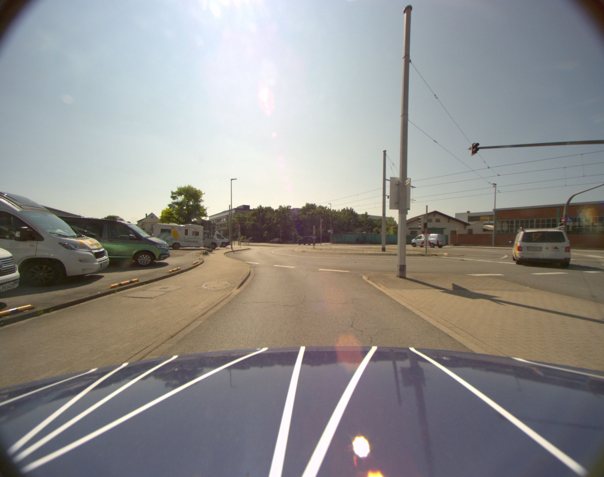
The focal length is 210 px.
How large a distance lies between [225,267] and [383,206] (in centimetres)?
1583

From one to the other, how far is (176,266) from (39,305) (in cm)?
592

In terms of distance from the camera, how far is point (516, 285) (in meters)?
7.93

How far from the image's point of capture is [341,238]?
47.0 metres

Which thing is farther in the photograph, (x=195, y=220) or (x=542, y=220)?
(x=195, y=220)

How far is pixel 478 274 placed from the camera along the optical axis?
33.4ft

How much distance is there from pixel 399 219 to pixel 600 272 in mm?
12993

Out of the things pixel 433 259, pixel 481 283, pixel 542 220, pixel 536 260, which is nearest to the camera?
pixel 481 283

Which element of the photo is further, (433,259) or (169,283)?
(433,259)

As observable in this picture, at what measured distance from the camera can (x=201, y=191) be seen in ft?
166

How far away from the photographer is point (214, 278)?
27.9ft

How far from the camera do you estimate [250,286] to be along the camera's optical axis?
7.65 meters

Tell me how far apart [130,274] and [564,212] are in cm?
4479

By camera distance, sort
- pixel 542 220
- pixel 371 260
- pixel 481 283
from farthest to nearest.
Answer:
1. pixel 542 220
2. pixel 371 260
3. pixel 481 283

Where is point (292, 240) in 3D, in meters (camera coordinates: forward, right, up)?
(62.81, -3.13, 0.28)

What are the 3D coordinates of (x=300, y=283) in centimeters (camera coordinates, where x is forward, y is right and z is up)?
(843, -10, -171)

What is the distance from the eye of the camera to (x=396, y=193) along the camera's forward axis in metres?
7.67

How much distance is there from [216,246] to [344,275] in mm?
19780

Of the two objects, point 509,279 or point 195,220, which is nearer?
point 509,279

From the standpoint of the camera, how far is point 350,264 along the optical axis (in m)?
14.0

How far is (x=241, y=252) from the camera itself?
24.1 metres

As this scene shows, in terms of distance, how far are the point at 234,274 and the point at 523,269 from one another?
15.6 m

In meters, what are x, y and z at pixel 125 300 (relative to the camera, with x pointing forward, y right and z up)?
(5.61, -4.70, -1.56)
